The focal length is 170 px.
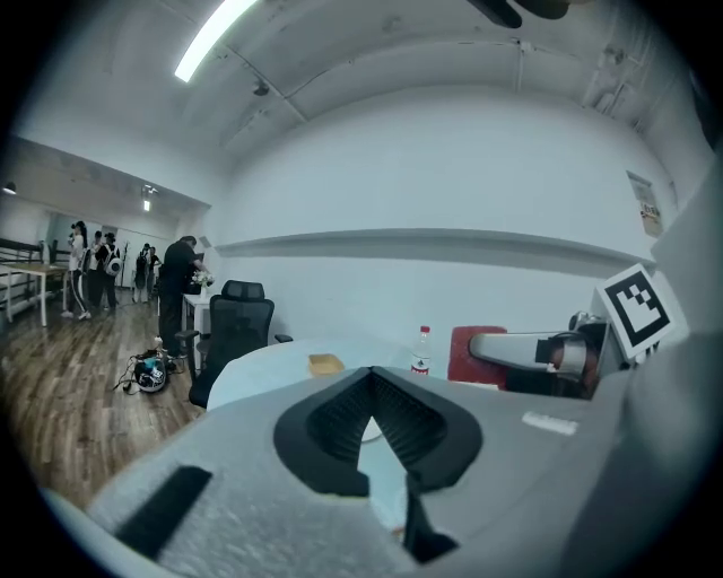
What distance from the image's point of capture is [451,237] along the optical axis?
1.003m

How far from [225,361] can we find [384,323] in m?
1.211

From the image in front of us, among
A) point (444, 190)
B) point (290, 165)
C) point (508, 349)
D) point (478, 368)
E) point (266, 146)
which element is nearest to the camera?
point (508, 349)

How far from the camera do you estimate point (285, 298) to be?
153.5 cm

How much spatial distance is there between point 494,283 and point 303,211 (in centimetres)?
151.3

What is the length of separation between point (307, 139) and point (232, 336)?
206.4cm

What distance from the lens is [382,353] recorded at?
89.5cm

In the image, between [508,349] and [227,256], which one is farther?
[227,256]

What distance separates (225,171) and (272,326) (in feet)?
8.712

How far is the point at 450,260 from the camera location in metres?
1.011

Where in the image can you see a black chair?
(237, 321)

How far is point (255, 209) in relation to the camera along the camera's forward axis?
1.648 meters

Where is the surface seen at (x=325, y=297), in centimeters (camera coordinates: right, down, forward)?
(-30.9, 7.7, 134.9)

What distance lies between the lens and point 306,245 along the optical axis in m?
1.475

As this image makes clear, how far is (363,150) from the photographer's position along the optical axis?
1161 millimetres

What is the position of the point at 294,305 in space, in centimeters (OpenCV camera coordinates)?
(-63.7, 15.9, 148.2)

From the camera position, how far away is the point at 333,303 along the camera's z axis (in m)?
1.316

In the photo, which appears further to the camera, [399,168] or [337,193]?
[337,193]
